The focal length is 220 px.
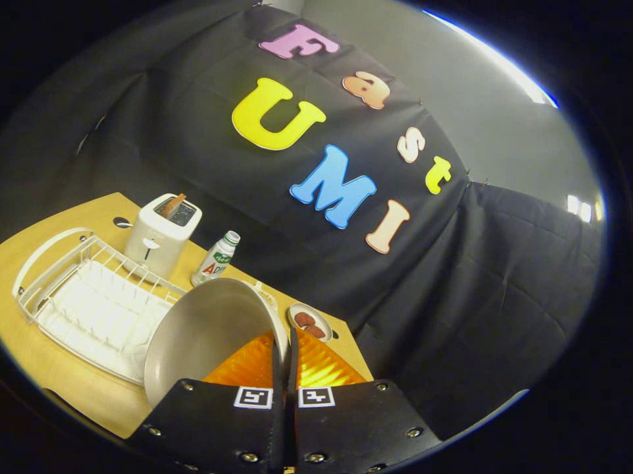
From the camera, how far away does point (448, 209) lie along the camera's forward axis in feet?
3.904

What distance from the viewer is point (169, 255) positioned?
363 millimetres

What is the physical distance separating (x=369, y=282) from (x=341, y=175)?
653 mm

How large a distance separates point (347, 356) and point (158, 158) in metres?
1.098

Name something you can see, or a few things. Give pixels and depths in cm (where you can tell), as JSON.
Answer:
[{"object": "table", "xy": [60, 368]}, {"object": "plate", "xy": [205, 336]}, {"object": "small bottle", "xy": [217, 258], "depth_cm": 45.5}, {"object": "little dish", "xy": [310, 321], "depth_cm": 71.1}, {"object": "toaster", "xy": [162, 238], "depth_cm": 33.9}, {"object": "white rack", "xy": [93, 306]}]

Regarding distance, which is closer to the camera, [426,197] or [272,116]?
[272,116]

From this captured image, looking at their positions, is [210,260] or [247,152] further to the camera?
[247,152]

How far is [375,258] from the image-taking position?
1113 mm

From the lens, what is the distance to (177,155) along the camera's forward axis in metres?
0.630

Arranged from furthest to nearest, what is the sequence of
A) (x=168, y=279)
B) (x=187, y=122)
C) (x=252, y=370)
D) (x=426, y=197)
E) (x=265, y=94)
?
(x=426, y=197)
(x=265, y=94)
(x=187, y=122)
(x=168, y=279)
(x=252, y=370)

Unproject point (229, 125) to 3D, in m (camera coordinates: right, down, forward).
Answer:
(-0.312, -0.493, 0.666)

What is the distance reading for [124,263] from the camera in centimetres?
32.5

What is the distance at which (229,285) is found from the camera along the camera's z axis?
0.181 meters

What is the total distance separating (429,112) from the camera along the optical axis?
944 mm

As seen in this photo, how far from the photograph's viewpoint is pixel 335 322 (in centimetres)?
90.3

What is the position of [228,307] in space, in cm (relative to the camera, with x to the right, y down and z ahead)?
(-8.3, 7.8, 18.5)

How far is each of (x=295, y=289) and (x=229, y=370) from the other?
3.184 feet

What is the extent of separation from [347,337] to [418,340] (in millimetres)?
429
